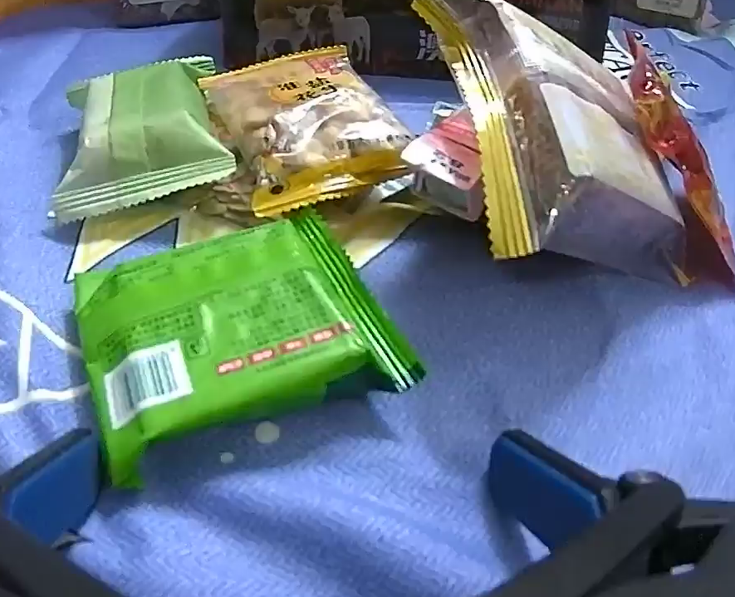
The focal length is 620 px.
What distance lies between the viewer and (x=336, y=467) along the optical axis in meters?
0.145

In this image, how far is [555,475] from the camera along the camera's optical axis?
0.109 m

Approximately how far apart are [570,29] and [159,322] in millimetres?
248

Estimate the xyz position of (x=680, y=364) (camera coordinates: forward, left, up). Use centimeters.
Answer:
(17.3, -9.7, -2.0)

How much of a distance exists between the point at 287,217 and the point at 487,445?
3.41 inches

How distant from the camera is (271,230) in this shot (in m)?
0.176

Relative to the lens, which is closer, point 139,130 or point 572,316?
point 572,316

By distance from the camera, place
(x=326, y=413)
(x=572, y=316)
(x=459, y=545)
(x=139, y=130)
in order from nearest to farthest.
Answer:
(x=459, y=545)
(x=326, y=413)
(x=572, y=316)
(x=139, y=130)

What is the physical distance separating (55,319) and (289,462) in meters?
0.084

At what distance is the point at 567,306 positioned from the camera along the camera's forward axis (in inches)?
7.38

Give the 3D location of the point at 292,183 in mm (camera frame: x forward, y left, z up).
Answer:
(186, 23, 35)

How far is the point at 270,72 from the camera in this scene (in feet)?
0.720

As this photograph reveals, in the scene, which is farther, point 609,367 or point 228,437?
point 609,367

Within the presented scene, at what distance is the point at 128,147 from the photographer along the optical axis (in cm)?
20.4

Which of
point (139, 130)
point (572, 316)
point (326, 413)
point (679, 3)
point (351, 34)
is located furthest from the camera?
point (679, 3)

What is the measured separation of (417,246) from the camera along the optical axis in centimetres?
20.4

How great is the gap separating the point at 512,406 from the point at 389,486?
1.62 inches

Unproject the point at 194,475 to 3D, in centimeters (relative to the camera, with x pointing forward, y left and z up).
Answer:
(13.8, 4.0, -4.2)

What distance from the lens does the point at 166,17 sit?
0.366 m

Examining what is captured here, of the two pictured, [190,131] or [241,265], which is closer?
[241,265]

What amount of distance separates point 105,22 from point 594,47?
12.20 inches

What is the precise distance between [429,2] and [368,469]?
0.132 m

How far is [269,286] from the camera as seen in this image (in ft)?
0.526
